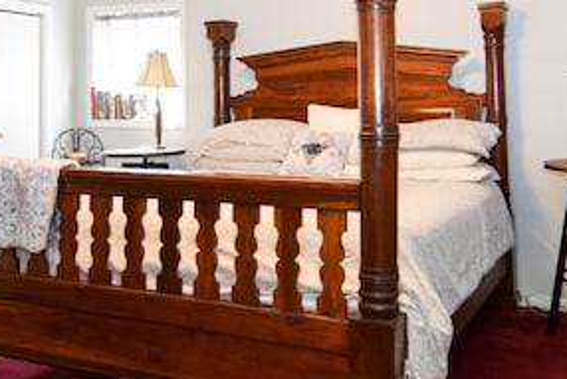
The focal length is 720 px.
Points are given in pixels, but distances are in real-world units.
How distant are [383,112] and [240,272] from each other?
2.28 ft

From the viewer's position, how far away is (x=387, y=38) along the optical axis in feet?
6.77

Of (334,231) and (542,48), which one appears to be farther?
(542,48)

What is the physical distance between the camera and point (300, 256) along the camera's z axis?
7.93 ft

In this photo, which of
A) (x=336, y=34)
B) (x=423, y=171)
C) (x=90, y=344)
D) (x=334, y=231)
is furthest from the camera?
(x=336, y=34)

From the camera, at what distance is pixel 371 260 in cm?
210

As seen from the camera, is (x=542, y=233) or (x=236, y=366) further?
(x=542, y=233)

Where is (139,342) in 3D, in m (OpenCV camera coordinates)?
(-0.48, 0.51, 2.52)

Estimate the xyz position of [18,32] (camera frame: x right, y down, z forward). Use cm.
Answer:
(-186, -111, 504)

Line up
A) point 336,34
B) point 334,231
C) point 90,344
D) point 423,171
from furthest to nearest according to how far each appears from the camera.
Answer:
point 336,34 > point 423,171 > point 90,344 > point 334,231

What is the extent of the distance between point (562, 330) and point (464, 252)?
1263 mm

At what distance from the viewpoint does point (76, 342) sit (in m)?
2.65

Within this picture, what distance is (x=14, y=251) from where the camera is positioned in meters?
2.81

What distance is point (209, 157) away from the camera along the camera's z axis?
435cm

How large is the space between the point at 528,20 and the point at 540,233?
47.9 inches

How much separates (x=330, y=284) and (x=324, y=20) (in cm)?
272

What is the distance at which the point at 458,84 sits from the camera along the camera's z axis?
13.9 ft

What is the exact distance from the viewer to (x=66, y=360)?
2685 millimetres

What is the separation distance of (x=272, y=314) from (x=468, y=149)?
6.08 feet

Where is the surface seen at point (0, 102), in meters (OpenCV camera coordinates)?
(-1.93, -0.60, 4.95)

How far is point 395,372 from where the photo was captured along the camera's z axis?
2.10 m

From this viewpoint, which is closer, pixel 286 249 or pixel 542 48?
pixel 286 249

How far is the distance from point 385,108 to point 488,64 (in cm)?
222
